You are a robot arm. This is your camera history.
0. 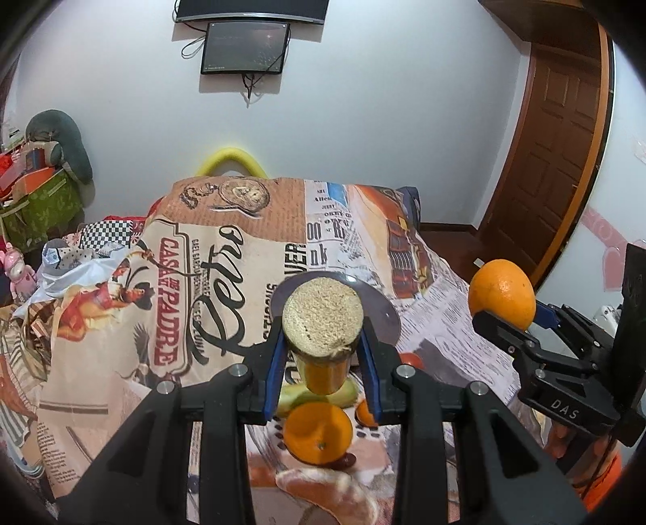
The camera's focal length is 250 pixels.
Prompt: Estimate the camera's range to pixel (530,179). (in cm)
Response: Maybe 138.7 cm.

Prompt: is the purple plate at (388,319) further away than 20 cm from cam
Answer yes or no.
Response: Yes

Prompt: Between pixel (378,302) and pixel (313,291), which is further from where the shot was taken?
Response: Pixel (378,302) is the more distant one.

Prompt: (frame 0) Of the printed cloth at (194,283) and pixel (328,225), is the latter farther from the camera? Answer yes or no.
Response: Yes

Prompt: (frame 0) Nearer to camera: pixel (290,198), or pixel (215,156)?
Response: Pixel (290,198).

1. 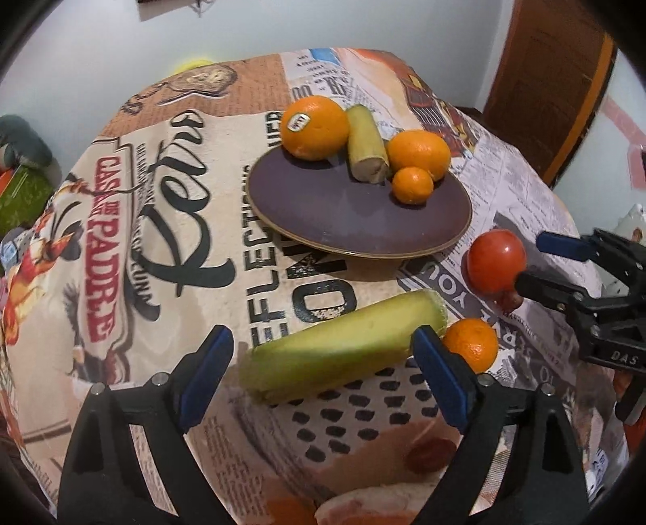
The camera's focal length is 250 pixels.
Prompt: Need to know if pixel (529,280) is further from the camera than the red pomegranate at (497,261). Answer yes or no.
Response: No

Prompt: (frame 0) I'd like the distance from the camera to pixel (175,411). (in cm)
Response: Pixel (175,411) sits about 5.6 cm away.

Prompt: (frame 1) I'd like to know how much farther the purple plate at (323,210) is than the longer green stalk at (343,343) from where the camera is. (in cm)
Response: About 7.8 cm.

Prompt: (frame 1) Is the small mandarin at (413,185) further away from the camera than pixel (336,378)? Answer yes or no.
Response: Yes

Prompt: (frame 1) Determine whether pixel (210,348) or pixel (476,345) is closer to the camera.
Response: Pretty sure it's pixel (210,348).

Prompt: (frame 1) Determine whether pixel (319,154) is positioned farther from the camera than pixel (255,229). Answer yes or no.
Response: Yes

